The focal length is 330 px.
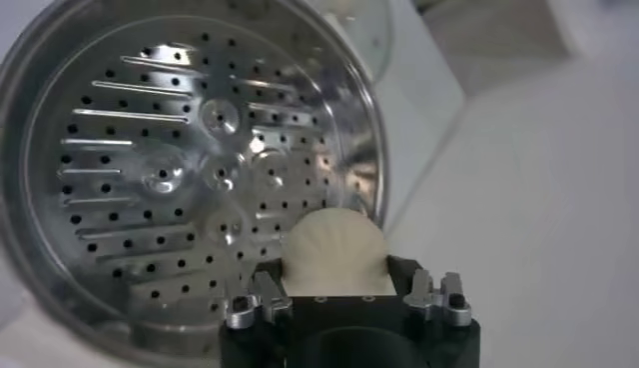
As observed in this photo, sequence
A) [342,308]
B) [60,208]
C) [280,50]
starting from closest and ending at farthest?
1. [342,308]
2. [60,208]
3. [280,50]

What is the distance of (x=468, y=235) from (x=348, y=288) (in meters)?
0.359

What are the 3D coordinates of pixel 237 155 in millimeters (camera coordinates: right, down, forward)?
(-83, -34, 322)

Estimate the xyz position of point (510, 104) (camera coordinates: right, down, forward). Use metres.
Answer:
(0.386, -0.175, 0.669)

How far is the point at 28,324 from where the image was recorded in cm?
19.6

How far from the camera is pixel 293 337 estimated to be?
13.8 centimetres

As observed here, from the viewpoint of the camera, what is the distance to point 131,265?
273 mm

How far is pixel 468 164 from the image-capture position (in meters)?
0.624

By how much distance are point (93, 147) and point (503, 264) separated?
0.488 meters

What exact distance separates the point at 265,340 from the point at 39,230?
20.5cm

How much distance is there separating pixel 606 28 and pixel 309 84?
0.670m

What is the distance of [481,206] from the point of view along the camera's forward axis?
53.7cm

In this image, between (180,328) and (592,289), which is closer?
(180,328)

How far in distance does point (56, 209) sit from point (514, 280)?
0.493 m

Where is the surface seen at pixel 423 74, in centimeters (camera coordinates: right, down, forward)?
(21.1, -23.9, 68.1)

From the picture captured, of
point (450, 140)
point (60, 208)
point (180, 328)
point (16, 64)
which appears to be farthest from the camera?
point (450, 140)

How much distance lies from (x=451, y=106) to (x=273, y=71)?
518mm

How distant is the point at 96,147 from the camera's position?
258 mm

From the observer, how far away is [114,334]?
216 mm

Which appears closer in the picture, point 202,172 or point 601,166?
point 202,172

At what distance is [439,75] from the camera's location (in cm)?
70.9

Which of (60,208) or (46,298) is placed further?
(60,208)

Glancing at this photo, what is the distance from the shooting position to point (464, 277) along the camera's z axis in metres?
0.470
